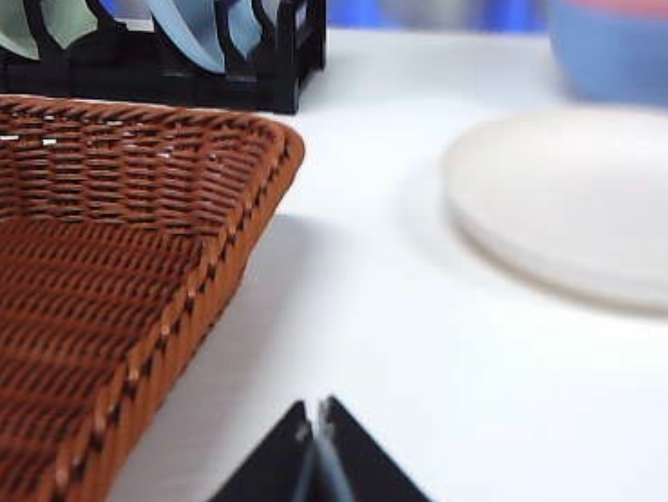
In this picture, how far from the camera is the white plate at column 650, row 207, in m?
Answer: 0.45 m
Given 0.3 m, is pixel column 238, row 22 nearer the camera than that? Write 1 for yes and 0 for no.
Answer: 0
distance from camera to pixel column 440, row 211, in m?
Answer: 0.45 m
